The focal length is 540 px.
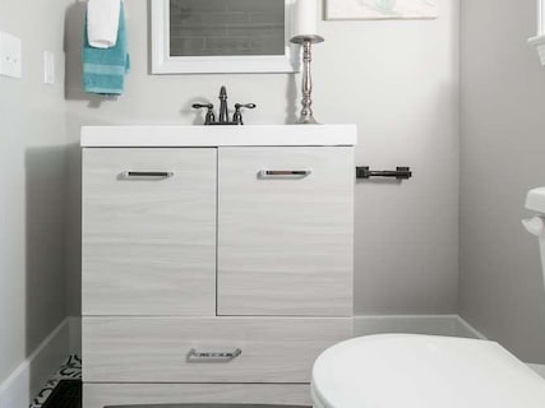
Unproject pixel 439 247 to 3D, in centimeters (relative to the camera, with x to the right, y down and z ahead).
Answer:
(62, 17, 207)

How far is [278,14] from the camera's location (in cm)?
195

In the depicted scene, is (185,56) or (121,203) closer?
(121,203)

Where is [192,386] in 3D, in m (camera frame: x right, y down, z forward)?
(-0.22, 0.51, 1.47)

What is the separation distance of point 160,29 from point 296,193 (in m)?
0.91

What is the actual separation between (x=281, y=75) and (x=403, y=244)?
2.55 feet

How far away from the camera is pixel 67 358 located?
1.96 m

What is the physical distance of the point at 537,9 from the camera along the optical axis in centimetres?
151

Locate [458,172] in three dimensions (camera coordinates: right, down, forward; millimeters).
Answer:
(685, -115, 2047)

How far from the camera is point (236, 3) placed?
1933 millimetres

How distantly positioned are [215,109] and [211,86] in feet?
0.28

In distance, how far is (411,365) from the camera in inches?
36.8

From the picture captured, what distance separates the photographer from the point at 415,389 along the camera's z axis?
85cm

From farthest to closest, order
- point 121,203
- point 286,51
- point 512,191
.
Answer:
point 286,51, point 512,191, point 121,203

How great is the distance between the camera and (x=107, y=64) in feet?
6.07

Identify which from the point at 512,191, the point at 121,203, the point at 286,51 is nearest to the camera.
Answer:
the point at 121,203

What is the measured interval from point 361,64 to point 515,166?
0.66 metres

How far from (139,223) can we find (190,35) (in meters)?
0.86

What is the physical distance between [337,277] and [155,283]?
493mm

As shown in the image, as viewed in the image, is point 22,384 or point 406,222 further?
point 406,222

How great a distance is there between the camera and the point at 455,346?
3.38 feet

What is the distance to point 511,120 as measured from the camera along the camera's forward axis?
5.46 ft

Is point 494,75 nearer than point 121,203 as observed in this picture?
No
